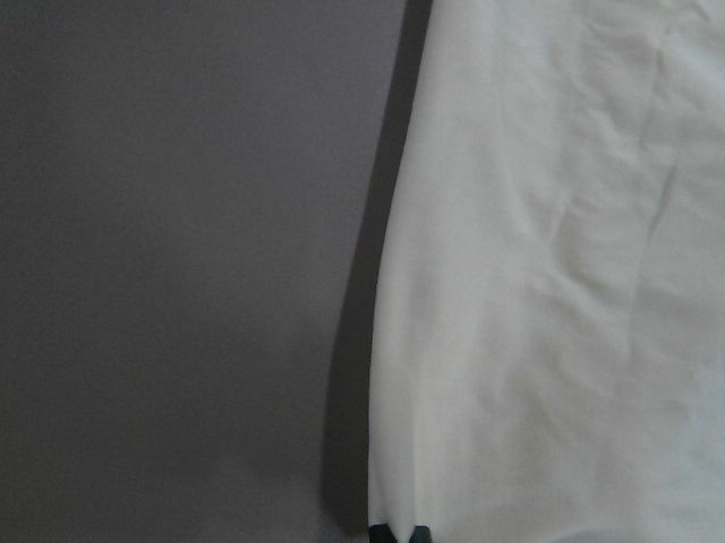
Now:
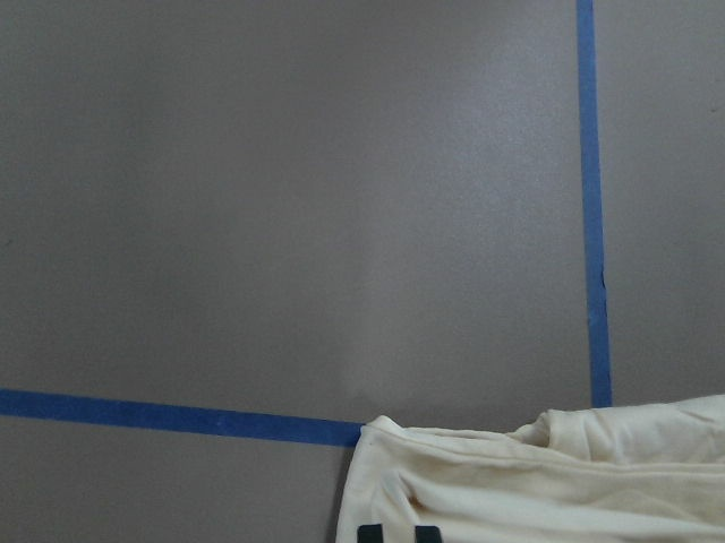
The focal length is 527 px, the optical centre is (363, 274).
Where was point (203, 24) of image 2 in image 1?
out of view
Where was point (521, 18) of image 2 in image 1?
out of view
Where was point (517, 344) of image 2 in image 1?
out of view
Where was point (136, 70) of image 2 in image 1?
out of view
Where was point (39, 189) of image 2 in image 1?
out of view
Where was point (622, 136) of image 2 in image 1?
out of view
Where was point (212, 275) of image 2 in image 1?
out of view
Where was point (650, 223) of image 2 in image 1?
out of view
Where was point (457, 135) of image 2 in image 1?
out of view
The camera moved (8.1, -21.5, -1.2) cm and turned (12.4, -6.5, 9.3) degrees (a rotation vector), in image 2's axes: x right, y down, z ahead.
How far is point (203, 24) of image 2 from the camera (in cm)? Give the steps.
Same point in image 1: out of view, so can't triangulate
Depth by eye ~ 26.4 cm
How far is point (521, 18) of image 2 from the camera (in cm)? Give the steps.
Same point in image 1: out of view, so can't triangulate
Depth by eye ~ 28.8 cm
